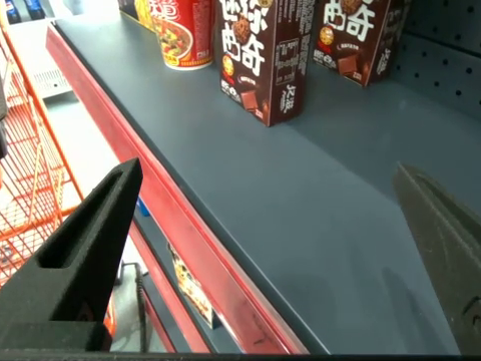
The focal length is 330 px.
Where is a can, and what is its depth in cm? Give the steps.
Location: (181, 16)
Edge pixels: (156, 35), (211, 35)
Size in pixels = 211 - 156 = 55 px
Physical size ≈ 6.6 cm
Distance from the camera = focal length * physical size / size in pixels = 330 * 6.6 / 55 = 39.6 cm
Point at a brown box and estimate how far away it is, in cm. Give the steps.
Location: (360, 26)
Edge pixels: (319, 35), (397, 44)
Size in pixels = sqrt((397 - 319)^2 + (44 - 35)^2) = 79 px
Physical size ≈ 9.3 cm
Distance from the camera = focal length * physical size / size in pixels = 330 * 9.3 / 79 = 38.8 cm
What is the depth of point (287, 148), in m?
0.306
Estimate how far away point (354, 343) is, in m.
0.189
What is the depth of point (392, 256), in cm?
22.7
